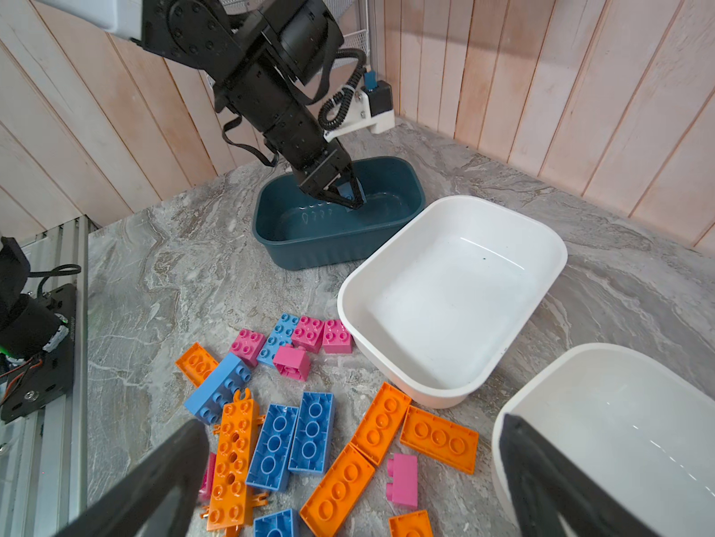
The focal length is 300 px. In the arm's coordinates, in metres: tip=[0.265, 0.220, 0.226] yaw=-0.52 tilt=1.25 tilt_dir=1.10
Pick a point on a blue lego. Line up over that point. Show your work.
Blue lego: pixel (310, 448)
Going straight down, the gripper lands at: (381, 521)
Gap right in the image ≈ -0.060 m
Gap up in the image ≈ 0.049 m
Image right, in the arm's axes = (cos(yaw), sin(yaw)) = (cos(-0.52), sin(-0.52)) = (0.868, -0.497)
Image up, in the arm's axes = (-sin(yaw), cos(yaw)) = (0.497, 0.868)
Move = gap right · image right + gap up · image up = -0.060 · (0.868, -0.497) + 0.049 · (0.497, 0.868) = (-0.028, 0.072) m
Goal = tip + move = (0.265, 0.220) + (-0.028, 0.072) = (0.237, 0.292) m
Distance to move = √((-0.028)² + 0.072²) = 0.077 m
Lined up to begin with (within 0.02 m)? 0.077 ≥ 0.02, so no
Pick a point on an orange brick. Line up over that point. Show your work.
Orange brick: pixel (444, 441)
Going straight down, the gripper lands at: (381, 521)
Gap right in the image ≈ 0.060 m
Gap up in the image ≈ 0.050 m
Image right, in the arm's axes = (cos(yaw), sin(yaw)) = (cos(-0.52), sin(-0.52)) = (0.868, -0.497)
Image up, in the arm's axes = (-sin(yaw), cos(yaw)) = (0.497, 0.868)
Move = gap right · image right + gap up · image up = 0.060 · (0.868, -0.497) + 0.050 · (0.497, 0.868) = (0.077, 0.014) m
Goal = tip + move = (0.265, 0.220) + (0.077, 0.014) = (0.342, 0.234) m
Distance to move = √(0.077² + 0.014²) = 0.078 m
Lined up to begin with (within 0.02 m)? 0.078 ≥ 0.02, so no
